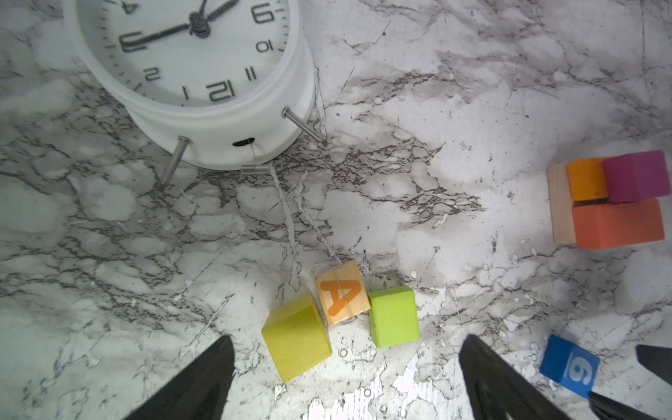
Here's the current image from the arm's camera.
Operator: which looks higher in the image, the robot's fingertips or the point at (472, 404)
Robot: the robot's fingertips
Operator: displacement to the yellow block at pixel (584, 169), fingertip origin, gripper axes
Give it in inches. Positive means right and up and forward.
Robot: 7.0, 1.5, 4.2
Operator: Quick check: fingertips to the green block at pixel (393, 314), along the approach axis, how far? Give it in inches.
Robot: 1.9
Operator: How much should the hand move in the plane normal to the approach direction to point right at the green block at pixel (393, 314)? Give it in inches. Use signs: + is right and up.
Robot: 1.3, -1.3
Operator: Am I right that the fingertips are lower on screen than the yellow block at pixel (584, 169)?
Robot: yes
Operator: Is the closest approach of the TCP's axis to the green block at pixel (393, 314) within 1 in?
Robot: no
